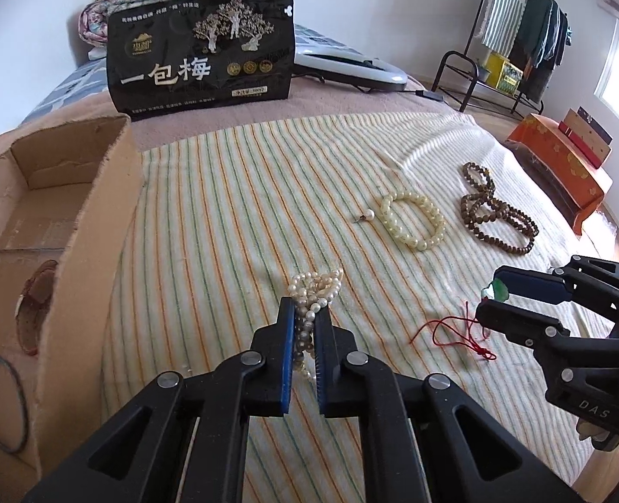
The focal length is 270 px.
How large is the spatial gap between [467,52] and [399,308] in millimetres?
2167

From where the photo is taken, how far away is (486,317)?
12.5cm

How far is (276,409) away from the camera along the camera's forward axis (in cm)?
6.7

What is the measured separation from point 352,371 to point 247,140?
8.88 inches

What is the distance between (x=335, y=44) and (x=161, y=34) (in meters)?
0.76

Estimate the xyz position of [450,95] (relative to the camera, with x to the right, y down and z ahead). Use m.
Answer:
(1.010, -1.081, 1.455)

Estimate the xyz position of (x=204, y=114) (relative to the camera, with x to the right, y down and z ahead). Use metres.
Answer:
(-0.123, -0.160, 0.266)

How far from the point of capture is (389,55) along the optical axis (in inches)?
57.65

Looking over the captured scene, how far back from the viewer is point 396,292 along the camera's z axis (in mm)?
164

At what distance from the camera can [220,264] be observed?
157 mm

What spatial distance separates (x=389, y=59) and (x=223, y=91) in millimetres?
1838

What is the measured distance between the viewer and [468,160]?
0.943 ft

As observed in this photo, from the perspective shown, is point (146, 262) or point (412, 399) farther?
point (146, 262)

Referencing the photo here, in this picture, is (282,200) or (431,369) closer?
(431,369)

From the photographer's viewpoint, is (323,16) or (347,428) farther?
(323,16)

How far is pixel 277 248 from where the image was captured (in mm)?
170

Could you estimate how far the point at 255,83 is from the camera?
0.28 meters
